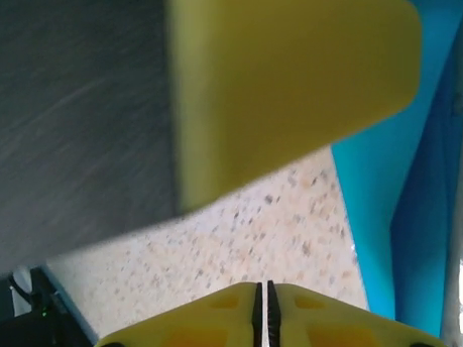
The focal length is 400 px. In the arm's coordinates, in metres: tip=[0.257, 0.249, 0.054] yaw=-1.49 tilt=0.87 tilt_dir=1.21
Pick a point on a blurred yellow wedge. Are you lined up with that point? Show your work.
Blurred yellow wedge: pixel (278, 61)
Where the gripper would land if lowered straight down: (367, 254)
Error right in the picture ≈ 0.030 m (measured in the arm's xy plane; from this camera angle, the point appears left of the landing spot)
Error up in the picture ≈ 0.051 m
Picture right, in the arm's axes = (cos(yaw), sin(yaw)) = (cos(-1.49), sin(-1.49)) = (0.081, -0.997)
Picture up, in the arm's axes = (-sin(yaw), cos(yaw)) = (0.997, 0.081)
Move = error right × picture right + error up × picture up = 0.030 × (0.081, -0.997) + 0.051 × (0.997, 0.081) = (0.053, -0.026) m
Goal = tip + move = (0.257, 0.249) + (0.053, -0.026) = (0.310, 0.223) m
Distance to move = √(0.053² + (-0.026)²) = 0.059 m
Lined up (within 0.02 m)? 0.059 ≥ 0.02, so no
